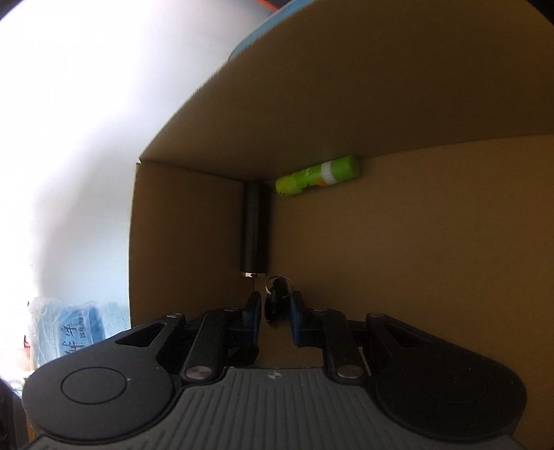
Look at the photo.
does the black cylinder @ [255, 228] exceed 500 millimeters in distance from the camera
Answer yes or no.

No

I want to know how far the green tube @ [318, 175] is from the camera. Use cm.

It's 16.0 centimeters away.

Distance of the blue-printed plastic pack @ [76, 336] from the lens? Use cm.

Maybe 37.0 centimeters.

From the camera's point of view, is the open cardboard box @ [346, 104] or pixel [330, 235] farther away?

I'd go with pixel [330, 235].

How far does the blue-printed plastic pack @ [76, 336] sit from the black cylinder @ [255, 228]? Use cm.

Best guess: 45.9 centimeters.

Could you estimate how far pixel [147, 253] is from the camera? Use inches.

Estimated at 6.5 inches.

